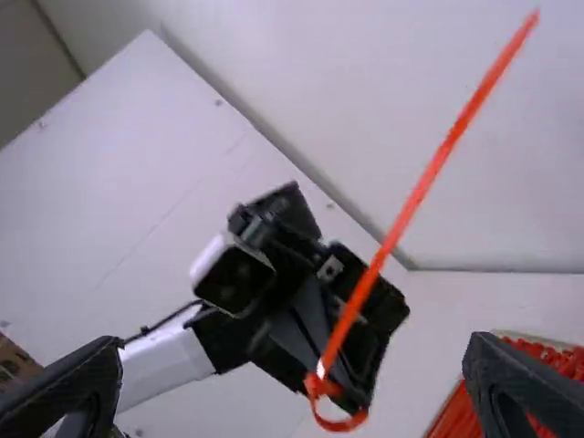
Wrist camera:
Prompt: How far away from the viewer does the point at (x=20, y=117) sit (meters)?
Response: 1.925m

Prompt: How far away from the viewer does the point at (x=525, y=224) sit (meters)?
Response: 0.599m

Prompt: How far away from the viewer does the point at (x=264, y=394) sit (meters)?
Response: 0.903m

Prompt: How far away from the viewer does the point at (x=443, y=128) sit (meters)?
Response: 0.571m

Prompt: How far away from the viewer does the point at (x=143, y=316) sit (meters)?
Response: 0.859m

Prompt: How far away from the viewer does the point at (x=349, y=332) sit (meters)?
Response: 0.224m

